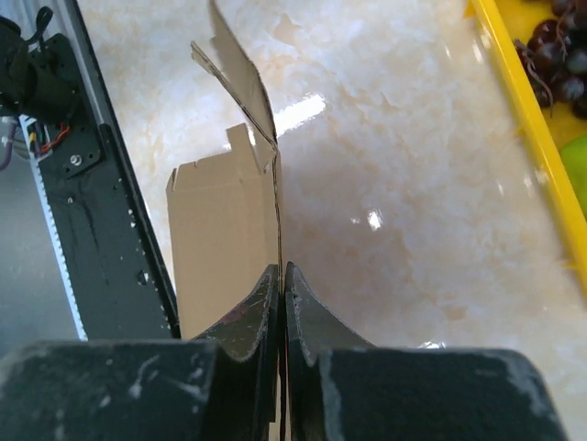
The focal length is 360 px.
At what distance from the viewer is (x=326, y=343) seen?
0.243 ft

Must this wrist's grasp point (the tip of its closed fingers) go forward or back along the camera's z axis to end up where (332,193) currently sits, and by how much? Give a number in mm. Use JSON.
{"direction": "forward", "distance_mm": 230}

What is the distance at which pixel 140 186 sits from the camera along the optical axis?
0.45 meters

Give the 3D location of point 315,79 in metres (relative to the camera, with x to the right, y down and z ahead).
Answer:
(0.024, -0.157, 0.393)

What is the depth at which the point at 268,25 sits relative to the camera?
412 mm

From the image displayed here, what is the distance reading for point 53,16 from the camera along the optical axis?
1.638 ft

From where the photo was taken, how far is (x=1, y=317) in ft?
1.60

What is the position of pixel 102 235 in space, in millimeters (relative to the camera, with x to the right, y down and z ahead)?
(-241, 15, 451)

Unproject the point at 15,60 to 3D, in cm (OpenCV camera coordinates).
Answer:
(-29.1, -17.1, 37.2)

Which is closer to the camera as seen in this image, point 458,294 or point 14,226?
point 458,294

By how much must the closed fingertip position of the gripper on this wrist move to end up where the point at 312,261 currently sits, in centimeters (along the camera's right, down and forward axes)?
(2.4, 2.0, 23.1)

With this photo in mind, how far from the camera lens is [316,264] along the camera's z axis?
1.241ft

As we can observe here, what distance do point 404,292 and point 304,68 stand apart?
0.860ft

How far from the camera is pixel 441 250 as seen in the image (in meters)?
0.35

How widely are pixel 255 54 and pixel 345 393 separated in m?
0.44

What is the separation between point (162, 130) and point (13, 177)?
0.25m

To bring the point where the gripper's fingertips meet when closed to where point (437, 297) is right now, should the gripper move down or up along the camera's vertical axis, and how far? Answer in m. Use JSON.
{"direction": "down", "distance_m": 0.051}

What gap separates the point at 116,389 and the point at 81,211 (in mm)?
502

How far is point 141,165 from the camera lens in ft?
1.47

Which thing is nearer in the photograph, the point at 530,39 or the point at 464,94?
the point at 530,39

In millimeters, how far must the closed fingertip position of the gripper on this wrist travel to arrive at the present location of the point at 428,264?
241

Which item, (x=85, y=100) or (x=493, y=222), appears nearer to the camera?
(x=493, y=222)

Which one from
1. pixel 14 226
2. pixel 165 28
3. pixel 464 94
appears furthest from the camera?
pixel 14 226

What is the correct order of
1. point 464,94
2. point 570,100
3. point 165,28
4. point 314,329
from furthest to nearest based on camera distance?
point 165,28
point 464,94
point 570,100
point 314,329

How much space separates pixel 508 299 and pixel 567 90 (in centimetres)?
18.2

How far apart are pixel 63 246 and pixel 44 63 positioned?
252 millimetres

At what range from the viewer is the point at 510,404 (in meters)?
0.03
